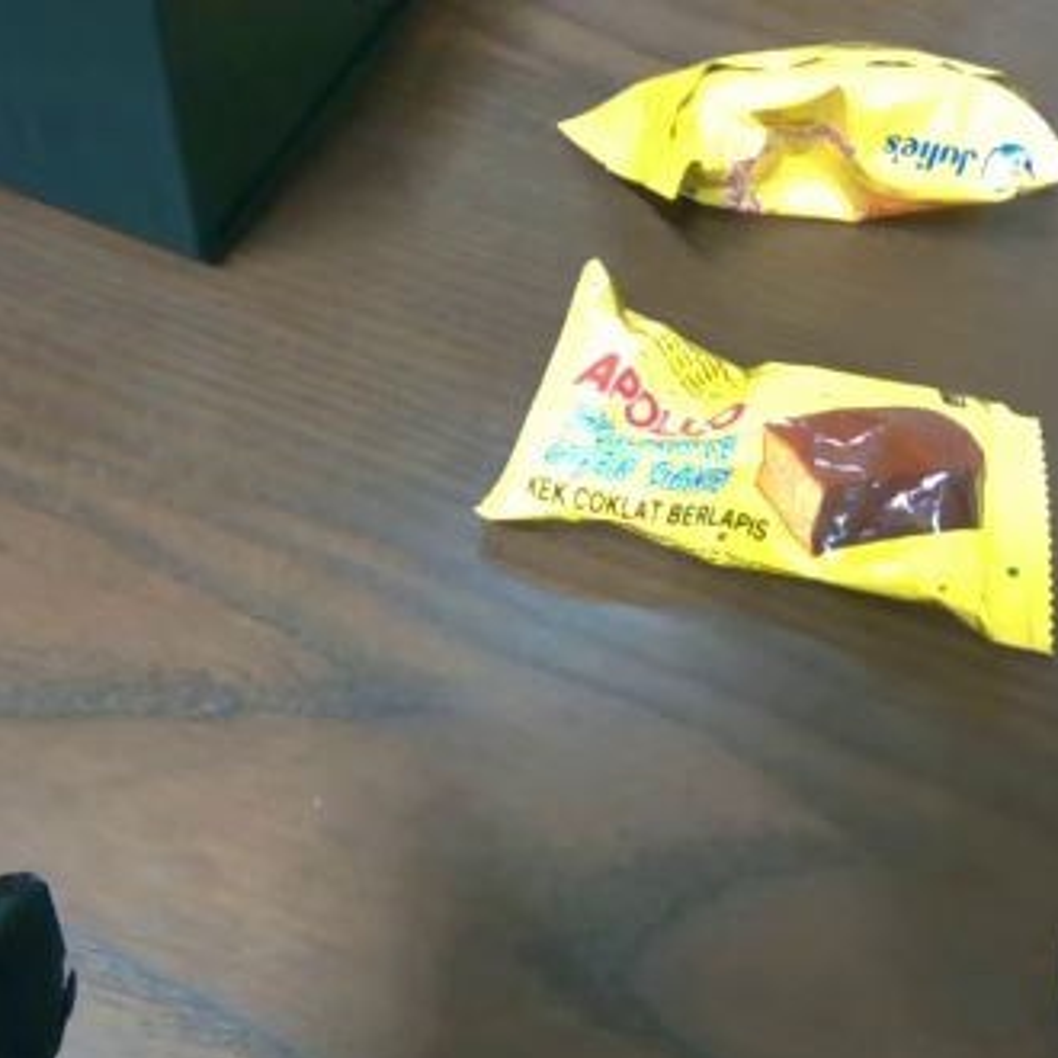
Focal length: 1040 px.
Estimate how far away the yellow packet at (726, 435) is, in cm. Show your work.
True span: about 10.2 cm
Opposite edges: (540, 390), (1045, 512)
Span in pixels = sqrt((1045 - 540)^2 + (512 - 390)^2) = 520 px
Depth = focal length * true span / span in pixels = 1040 * 10.2 / 520 = 20.4 cm
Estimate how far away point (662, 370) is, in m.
0.196
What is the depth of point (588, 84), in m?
0.275
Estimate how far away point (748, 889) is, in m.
0.181
